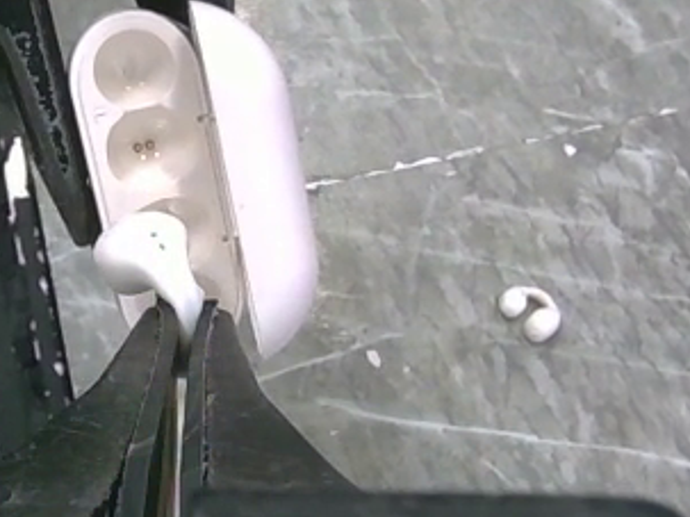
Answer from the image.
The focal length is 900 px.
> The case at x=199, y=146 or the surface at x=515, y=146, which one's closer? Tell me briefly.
Pretty sure it's the case at x=199, y=146.
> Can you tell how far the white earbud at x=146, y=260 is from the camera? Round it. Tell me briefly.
The camera is 0.14 metres from the white earbud at x=146, y=260.
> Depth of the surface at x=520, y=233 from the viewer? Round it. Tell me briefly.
Estimated at 0.44 metres.
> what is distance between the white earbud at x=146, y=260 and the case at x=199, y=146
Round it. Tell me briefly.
The distance is about 0.03 metres.
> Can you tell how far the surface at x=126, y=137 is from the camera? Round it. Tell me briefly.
Somewhere near 0.16 metres.
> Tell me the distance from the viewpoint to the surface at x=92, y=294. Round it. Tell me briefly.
Around 0.39 metres.
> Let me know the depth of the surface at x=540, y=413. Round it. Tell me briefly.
That's 0.42 metres.
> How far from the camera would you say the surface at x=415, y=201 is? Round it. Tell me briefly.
About 0.43 metres from the camera.
